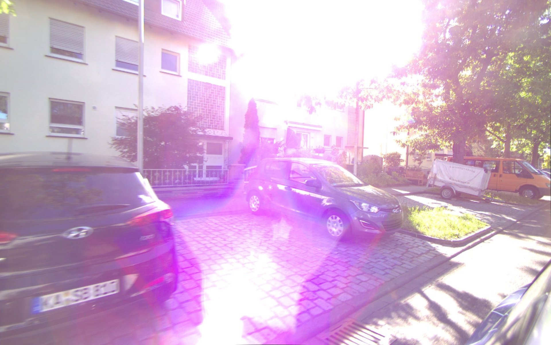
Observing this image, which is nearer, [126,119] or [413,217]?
[413,217]

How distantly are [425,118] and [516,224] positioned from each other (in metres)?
8.38

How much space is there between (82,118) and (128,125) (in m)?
4.00

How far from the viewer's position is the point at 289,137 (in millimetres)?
17538

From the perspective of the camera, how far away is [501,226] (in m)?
7.51

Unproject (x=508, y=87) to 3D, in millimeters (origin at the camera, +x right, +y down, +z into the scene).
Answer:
(10293, -3399, 12406)

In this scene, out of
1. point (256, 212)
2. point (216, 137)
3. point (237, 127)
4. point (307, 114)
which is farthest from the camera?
point (307, 114)

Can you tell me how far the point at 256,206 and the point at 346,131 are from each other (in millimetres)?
16090

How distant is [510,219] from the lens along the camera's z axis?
852 cm

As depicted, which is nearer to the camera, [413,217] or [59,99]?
[413,217]

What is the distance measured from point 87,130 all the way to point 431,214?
12.2 metres

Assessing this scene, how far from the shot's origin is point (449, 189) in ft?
41.5

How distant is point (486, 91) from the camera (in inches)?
505

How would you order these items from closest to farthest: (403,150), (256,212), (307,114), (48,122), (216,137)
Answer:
(256,212) < (48,122) < (216,137) < (307,114) < (403,150)

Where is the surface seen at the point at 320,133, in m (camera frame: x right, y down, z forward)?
(3.43, -2.40, 19.97)

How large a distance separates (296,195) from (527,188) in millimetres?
14368

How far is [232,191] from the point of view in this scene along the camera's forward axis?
9655mm

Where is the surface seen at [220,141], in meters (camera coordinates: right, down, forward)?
(-2.71, -1.41, 15.01)

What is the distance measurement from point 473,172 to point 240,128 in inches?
439

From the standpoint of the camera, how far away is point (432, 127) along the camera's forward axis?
1448 centimetres

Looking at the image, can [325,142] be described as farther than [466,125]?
Yes

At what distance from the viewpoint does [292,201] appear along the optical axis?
20.8 feet

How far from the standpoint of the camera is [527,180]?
46.2 ft
